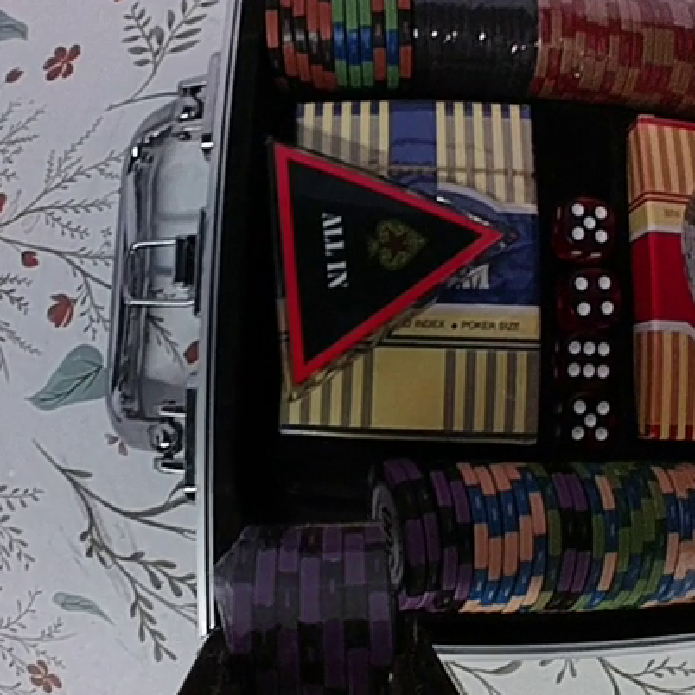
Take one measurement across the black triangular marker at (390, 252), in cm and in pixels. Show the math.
True size ≈ 5.1 cm
Edge pixels: (282, 263), (495, 243)
Size in pixels = sqrt((495 - 282)^2 + (263 - 243)^2) = 214 px
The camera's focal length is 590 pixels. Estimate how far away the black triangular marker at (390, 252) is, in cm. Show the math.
Distance from the camera = focal length * true size / size in pixels = 590 * 5.1 / 214 = 14.1 cm
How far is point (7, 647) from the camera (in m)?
0.18
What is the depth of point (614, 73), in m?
0.14
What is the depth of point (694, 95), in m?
0.13
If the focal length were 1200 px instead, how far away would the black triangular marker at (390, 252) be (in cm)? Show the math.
Distance from the camera = focal length * true size / size in pixels = 1200 * 5.1 / 214 = 28.6 cm
